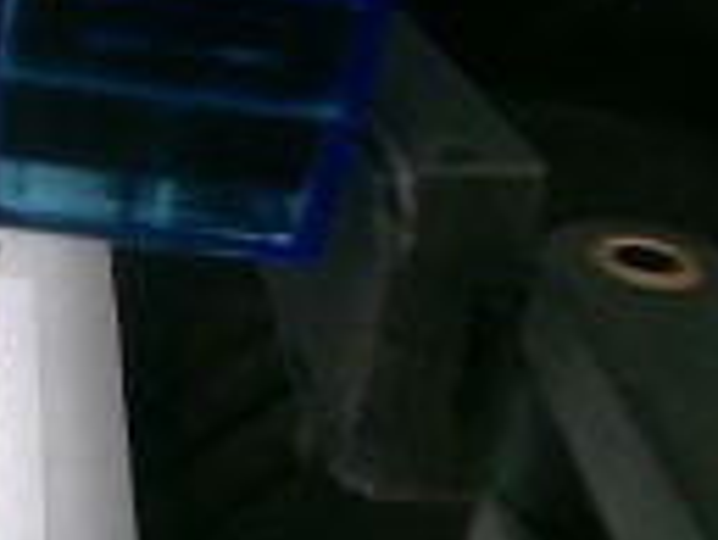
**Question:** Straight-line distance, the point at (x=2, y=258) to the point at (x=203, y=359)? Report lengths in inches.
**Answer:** 1.8 inches.

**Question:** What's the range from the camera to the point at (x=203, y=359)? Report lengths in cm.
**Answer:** 24.7 centimeters.

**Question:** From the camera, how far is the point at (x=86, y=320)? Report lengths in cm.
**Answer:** 23.7 centimeters.

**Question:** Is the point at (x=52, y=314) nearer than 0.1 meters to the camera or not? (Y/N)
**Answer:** N.

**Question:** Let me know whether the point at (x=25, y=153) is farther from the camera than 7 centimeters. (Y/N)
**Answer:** Y.

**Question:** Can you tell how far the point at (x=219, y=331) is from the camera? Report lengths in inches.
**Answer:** 9.8 inches.

